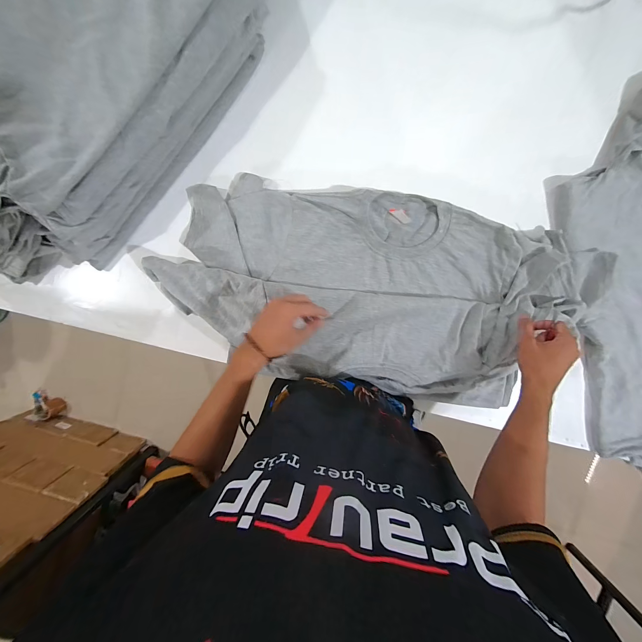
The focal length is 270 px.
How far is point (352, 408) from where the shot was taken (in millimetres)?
402

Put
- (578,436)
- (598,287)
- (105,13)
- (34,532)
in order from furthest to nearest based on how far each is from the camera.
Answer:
(34,532), (578,436), (598,287), (105,13)

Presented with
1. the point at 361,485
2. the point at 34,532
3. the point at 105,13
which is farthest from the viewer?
the point at 34,532

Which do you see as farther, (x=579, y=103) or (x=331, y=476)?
(x=579, y=103)

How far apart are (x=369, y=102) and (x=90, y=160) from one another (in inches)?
19.62

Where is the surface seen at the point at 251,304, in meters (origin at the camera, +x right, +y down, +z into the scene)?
(-0.132, -0.032, 0.522)

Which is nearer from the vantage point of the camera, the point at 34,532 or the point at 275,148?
the point at 275,148

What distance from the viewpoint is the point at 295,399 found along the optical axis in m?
0.381

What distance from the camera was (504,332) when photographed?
1.677ft

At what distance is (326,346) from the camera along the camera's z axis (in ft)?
1.753

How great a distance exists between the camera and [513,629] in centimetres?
27.8

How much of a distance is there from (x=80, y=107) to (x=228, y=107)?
0.221m

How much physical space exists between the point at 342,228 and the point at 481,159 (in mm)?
320

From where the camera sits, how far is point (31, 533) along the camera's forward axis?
36.01 inches

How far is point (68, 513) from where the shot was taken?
1.005 m

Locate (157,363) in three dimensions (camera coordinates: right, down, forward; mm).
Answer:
(-909, 237, 1525)

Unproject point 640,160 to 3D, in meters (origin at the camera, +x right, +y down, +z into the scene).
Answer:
(0.593, -0.298, 0.510)

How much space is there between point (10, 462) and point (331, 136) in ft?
5.863

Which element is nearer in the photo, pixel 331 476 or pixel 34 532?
pixel 331 476

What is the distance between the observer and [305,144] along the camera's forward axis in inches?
21.18

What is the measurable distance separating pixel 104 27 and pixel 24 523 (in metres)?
1.400

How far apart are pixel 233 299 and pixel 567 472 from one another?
222.7 cm

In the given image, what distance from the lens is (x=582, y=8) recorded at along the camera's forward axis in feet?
1.636
